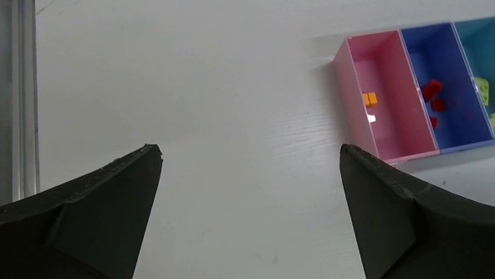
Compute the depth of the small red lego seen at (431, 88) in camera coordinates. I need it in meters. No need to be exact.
0.45 m
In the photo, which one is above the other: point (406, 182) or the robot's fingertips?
The robot's fingertips
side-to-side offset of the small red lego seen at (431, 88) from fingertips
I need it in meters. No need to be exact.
Right by 0.24 m
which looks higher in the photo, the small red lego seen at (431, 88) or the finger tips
The small red lego seen at (431, 88)
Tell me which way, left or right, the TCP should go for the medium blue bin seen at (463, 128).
Right
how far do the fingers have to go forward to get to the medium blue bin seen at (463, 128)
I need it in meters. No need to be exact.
0.18 m
